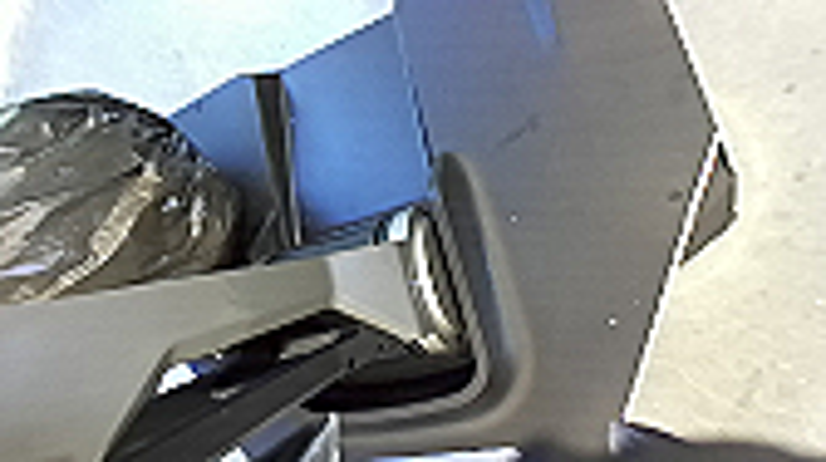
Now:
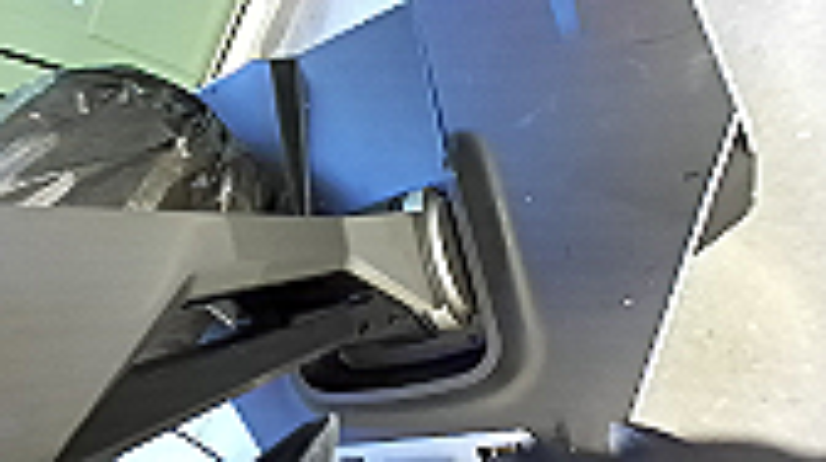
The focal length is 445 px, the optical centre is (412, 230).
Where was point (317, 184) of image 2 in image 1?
[303, 201]
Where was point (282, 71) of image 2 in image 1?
[267, 86]
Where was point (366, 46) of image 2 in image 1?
[350, 61]
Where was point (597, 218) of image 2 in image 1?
[582, 238]
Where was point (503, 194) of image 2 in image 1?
[489, 213]
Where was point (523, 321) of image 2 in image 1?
[511, 341]
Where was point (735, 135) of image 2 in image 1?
[715, 156]
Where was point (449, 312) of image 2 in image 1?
[438, 338]
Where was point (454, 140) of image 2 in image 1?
[439, 160]
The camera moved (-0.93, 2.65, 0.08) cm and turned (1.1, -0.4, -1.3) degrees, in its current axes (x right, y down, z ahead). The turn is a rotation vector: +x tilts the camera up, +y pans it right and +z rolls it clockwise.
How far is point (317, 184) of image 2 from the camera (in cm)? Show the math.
Same point in image 1: (303, 201)
Lens distortion: small
Without the rotation = (303, 201) rotated by (-1.1, 0.4, 1.3) degrees = (307, 207)
Parallax in y = 207 − 184 = 23 px
Pixels from centre = 207 − 230 = -23 px
Depth = (focal length × move down − pixels from centre × move ahead) / parallax = (445 × 2.65 − (-23) × 0.08) / 23 = (1179.25 − (-1.84)) / 23 = 1181.09 / 23 = 51.4 cm
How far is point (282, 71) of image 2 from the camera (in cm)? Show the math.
Same point in image 1: (267, 86)
Lens distortion: small
Without the rotation = (267, 86) rotated by (-1.1, 0.4, 1.3) degrees = (274, 93)
Parallax in y = 93 − 71 = 22 px
Pixels from centre = 93 − 230 = -137 px
Depth = (focal length × move down − pixels from centre × move ahead) / parallax = (445 × 2.65 − (-137) × 0.08) / 22 = (1179.25 − (-10.96)) / 22 = 1190.21 / 22 = 54.1 cm
